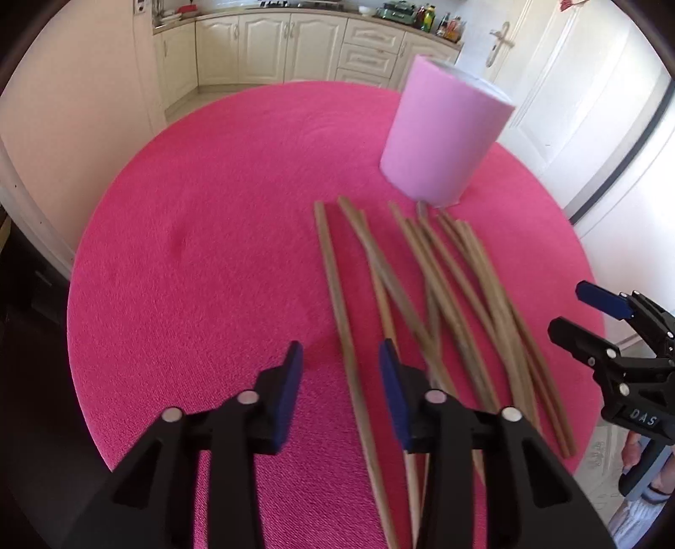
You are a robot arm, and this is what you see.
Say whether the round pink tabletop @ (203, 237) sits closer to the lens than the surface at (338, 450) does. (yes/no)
No.
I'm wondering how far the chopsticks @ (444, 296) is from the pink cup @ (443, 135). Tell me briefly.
A string stretched from the pink cup @ (443, 135) to the chopsticks @ (444, 296) would measure 4 inches.
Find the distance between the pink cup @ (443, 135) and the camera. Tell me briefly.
In this image, the depth of the pink cup @ (443, 135) is roughly 6 inches.
